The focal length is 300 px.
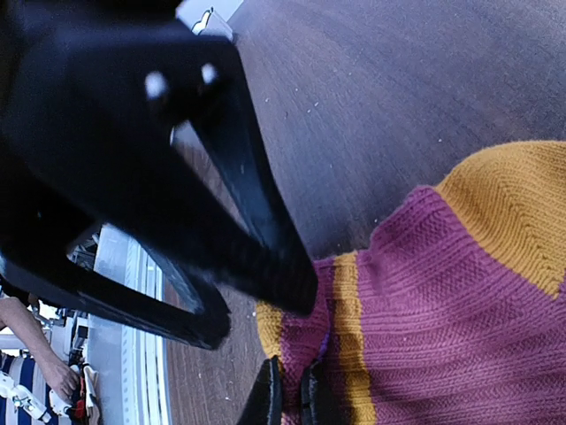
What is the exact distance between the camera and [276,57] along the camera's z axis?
0.189 m

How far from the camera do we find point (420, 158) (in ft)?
0.290

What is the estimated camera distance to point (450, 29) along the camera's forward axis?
3.48 inches

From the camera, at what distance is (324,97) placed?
0.443 ft

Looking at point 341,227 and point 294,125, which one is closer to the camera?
point 341,227

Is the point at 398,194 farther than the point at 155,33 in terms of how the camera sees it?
Yes

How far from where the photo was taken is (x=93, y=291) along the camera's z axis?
0.066 metres

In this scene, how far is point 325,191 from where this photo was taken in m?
0.117

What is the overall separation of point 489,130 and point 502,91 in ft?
0.047

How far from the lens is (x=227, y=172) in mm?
79

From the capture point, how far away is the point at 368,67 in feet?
0.386

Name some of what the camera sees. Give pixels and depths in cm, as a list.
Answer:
- sock (442, 291): 6.5 cm

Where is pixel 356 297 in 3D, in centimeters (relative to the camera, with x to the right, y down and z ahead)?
(2.1, 2.6, 8.6)

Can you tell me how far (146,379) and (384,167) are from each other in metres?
0.248

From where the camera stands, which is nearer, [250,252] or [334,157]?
[250,252]

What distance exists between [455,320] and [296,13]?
0.218 m

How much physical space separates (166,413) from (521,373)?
215 millimetres

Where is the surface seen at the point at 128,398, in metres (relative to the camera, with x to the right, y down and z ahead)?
(-0.160, 0.190, 0.232)
